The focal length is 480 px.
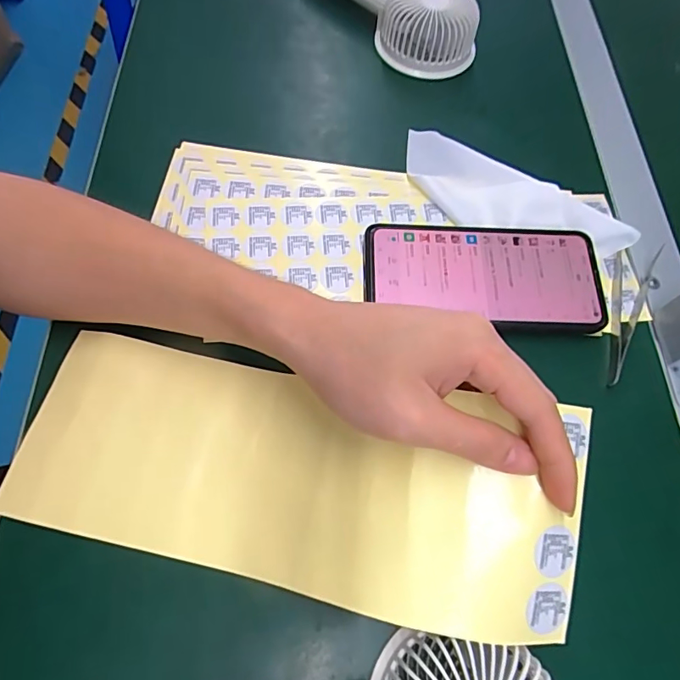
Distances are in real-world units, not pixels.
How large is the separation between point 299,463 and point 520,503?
0.365 feet

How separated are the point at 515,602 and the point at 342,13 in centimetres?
49.8

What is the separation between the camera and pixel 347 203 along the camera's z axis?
357mm

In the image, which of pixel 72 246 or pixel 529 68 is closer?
pixel 72 246

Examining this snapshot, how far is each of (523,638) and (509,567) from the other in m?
0.03

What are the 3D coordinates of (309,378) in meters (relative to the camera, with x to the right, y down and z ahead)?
(-0.014, 0.018, 0.224)

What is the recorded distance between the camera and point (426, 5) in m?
0.42

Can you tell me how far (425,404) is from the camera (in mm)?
204

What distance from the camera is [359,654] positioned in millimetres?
240

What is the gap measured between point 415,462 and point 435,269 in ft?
0.47

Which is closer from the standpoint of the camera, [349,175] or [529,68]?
[349,175]

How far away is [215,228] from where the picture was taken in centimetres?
33.6

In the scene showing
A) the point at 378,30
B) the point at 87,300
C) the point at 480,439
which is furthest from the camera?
the point at 378,30

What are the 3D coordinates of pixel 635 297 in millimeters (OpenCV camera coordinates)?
(210, -30, 342)

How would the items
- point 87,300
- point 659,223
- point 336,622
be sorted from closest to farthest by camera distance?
point 336,622 → point 87,300 → point 659,223

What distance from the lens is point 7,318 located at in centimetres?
108.6

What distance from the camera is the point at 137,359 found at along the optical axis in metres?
0.29

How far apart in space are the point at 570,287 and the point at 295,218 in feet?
0.64

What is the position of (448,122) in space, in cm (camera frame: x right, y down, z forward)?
(9.6, -19.1, 42.4)

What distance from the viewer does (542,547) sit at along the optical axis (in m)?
0.22

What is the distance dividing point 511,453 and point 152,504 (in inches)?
7.30

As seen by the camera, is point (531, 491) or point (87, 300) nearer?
point (531, 491)

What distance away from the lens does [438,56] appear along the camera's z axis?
1.378ft
